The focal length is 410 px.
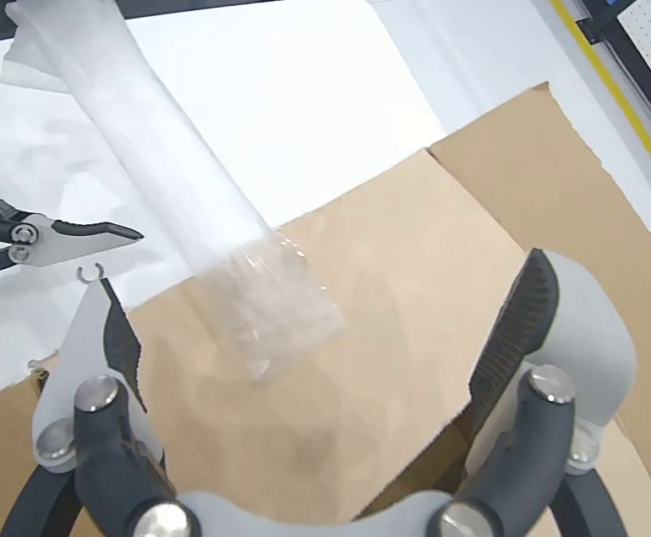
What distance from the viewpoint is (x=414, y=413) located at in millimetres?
193

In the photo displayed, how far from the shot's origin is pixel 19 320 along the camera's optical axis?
293 mm

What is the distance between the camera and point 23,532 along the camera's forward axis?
72mm

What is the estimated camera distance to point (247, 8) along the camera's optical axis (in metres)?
0.423

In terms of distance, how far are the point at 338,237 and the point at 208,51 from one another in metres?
0.299

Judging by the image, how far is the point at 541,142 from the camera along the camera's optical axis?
27.7 centimetres

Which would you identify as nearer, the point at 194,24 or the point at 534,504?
the point at 534,504

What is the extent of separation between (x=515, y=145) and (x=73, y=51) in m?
0.264

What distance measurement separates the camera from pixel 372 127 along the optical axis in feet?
1.455

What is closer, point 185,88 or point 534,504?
point 534,504

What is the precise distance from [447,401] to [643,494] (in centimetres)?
16.2

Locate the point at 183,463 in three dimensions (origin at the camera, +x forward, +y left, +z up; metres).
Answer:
(0.168, 0.058, -0.080)

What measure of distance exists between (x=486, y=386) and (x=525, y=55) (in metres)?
1.893

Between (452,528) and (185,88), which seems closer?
(452,528)

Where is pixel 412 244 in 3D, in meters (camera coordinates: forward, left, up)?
(0.224, -0.046, 0.009)

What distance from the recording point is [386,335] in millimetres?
204

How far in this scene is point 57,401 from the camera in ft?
0.275
